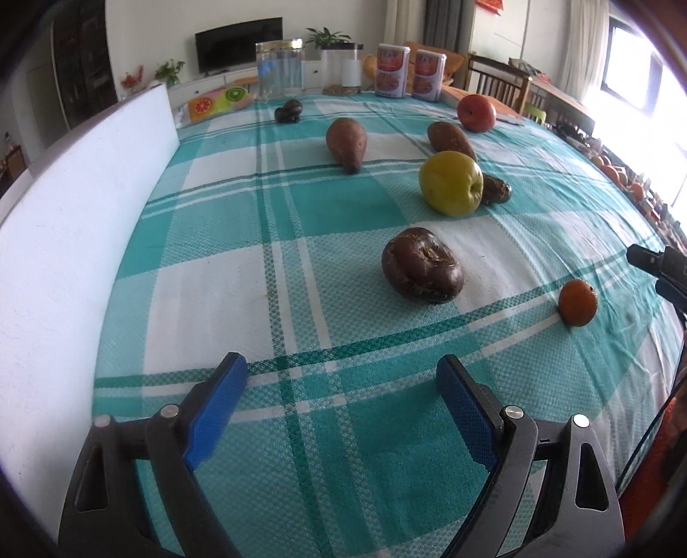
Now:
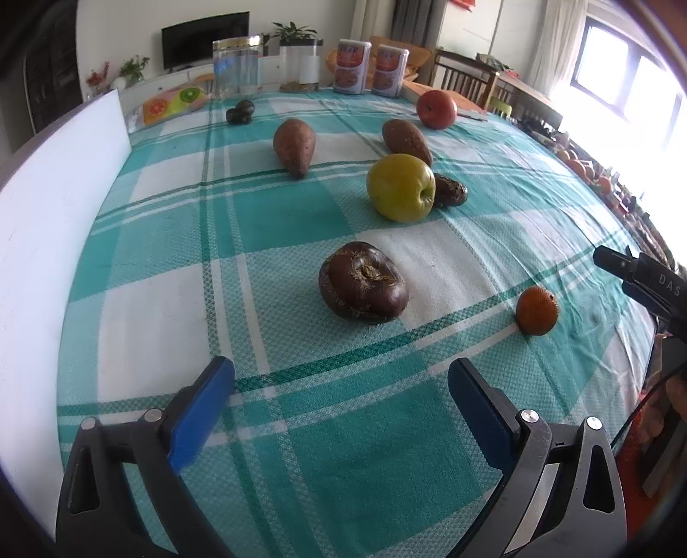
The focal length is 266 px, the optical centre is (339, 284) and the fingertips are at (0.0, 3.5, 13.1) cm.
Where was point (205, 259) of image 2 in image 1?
[265, 241]
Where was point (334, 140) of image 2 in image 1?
[382, 140]
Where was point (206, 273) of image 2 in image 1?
[267, 254]
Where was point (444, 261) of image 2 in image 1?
[492, 253]
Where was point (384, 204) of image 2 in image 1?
[437, 197]
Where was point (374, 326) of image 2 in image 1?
[432, 307]
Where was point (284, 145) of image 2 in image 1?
[338, 141]
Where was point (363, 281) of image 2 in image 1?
[426, 261]
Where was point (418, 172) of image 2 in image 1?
[468, 168]
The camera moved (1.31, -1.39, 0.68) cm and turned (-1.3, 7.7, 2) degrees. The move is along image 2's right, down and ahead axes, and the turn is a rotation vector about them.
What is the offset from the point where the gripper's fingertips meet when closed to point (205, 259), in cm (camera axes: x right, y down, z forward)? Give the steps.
Match in image 1: (265, 241)
Lens distortion: small
Corrected for the turn = (265, 241) rotated by (1.3, -7.7, -2) degrees = (223, 236)
Shift in y = 236 - 259 = -23 px
Pixels from centre = 236 - 284 = -48 px
Depth = (focal length * move down - pixels from centre * move ahead) / shift = (266 * (-1.39) - (-48) * 0.68) / (-23) = (-369.74 - (-32.64)) / (-23) = -337.1 / (-23) = 14.7 cm
Right of the camera ≈ -8.2 cm
Down from the camera ≈ -1.5 cm
Offset = (right, down, depth) - fingertips = (-8.2, -1.5, 14.7) - (0.0, 3.5, 13.1) = (-8.2, -5.0, 1.6) cm
Would closing now pinch that exact spot? no
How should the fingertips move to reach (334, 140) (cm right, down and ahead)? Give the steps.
Match in image 1: (382, 140)
Lens distortion: too large to triangulate
Depth by eye ≈ 26.9 cm
Right of the camera ≈ -0.6 cm
Down from the camera ≈ -16.2 cm
Offset = (right, down, depth) - fingertips = (-0.6, -16.2, 26.9) - (0.0, 3.5, 13.1) = (-0.6, -19.7, 13.8) cm
Would closing now pinch that exact spot? no
